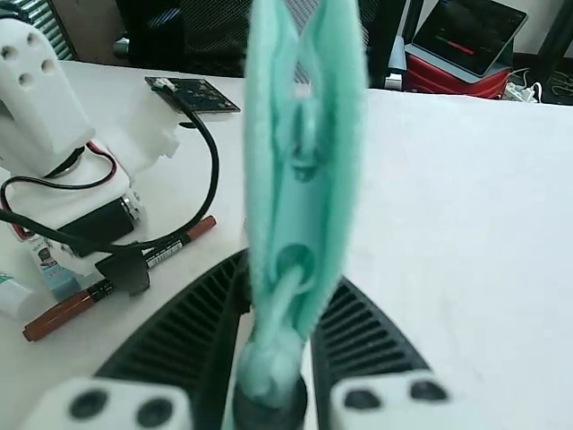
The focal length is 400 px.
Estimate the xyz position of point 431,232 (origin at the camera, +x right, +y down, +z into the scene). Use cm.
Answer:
(11.0, 1.4, 32.7)

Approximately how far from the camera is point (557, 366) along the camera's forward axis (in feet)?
0.832

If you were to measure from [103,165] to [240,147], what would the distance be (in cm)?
18.0

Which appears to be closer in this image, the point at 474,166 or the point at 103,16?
the point at 474,166

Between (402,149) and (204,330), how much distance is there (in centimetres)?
34.3

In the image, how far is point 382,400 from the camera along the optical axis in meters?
0.076

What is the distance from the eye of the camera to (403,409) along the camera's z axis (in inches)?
2.91

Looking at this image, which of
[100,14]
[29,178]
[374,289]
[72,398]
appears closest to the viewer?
[72,398]

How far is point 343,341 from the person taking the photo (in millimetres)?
97

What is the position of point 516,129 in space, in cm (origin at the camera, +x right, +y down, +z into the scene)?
(24.0, -9.3, 44.0)

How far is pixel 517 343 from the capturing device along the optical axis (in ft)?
0.863

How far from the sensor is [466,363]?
0.825 ft

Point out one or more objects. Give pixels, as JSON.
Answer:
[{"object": "green pouch", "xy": [301, 134]}]

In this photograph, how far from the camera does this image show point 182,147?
38.5 centimetres

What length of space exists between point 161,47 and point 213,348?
796 millimetres

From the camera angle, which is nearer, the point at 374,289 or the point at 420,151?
the point at 374,289

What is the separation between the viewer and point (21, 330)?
0.248 meters

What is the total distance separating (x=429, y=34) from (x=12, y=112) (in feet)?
4.620
